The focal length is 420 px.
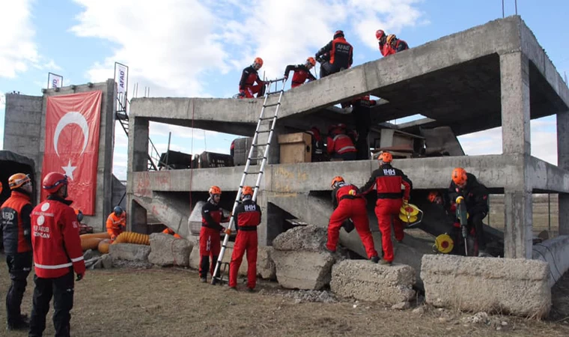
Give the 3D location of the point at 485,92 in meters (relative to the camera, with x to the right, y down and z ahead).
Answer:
(4.68, -1.77, 9.70)

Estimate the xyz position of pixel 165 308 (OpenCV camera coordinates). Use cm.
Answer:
(-187, 220, 653)

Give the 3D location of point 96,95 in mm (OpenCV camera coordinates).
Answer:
(-7560, -2942, 16797)

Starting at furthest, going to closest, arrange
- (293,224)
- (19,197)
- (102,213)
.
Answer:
(102,213), (293,224), (19,197)

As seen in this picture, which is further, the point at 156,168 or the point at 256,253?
the point at 156,168

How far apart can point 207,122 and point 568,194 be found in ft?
33.2

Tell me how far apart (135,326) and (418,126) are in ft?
36.4

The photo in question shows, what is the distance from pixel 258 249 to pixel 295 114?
332cm

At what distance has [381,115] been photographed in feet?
40.3

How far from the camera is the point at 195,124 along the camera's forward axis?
12891 mm

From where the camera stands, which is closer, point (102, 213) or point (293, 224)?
point (293, 224)

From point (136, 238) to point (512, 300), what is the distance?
9450 millimetres

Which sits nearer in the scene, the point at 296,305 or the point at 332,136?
the point at 296,305

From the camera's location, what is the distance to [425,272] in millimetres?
6344

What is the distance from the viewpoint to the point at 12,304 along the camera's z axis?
5.50 metres

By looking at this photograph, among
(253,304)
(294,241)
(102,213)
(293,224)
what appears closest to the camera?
(253,304)

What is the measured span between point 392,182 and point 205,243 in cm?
410

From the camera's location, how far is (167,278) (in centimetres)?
899

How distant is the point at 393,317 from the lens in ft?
19.5

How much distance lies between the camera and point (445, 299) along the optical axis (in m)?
6.16

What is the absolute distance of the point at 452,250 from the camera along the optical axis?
25.2 ft

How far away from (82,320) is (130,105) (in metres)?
9.07

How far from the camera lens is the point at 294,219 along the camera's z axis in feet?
40.9
